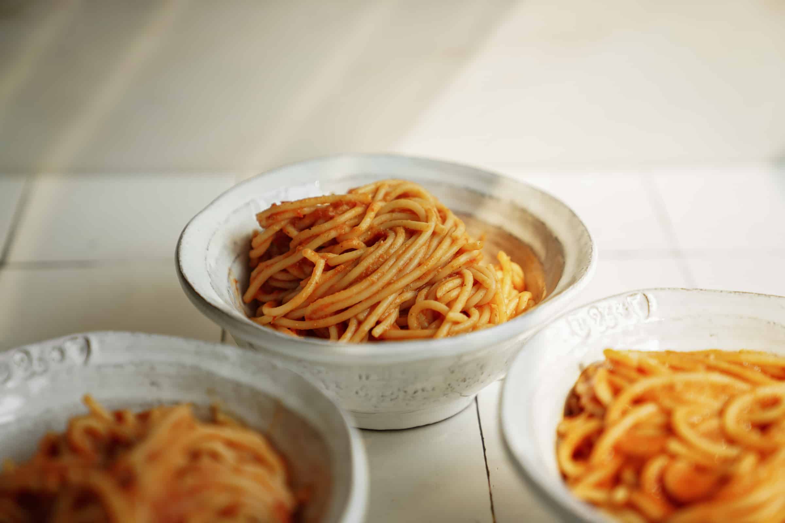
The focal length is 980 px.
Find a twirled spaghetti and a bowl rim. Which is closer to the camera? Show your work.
Twirled spaghetti: pixel (377, 269), depth ≈ 44.8 cm
Bowl rim: pixel (382, 347), depth ≈ 38.4 cm
Depths: 38.4 < 44.8
Answer: bowl rim
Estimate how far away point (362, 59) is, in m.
0.653
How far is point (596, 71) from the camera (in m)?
0.670
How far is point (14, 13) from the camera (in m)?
0.613
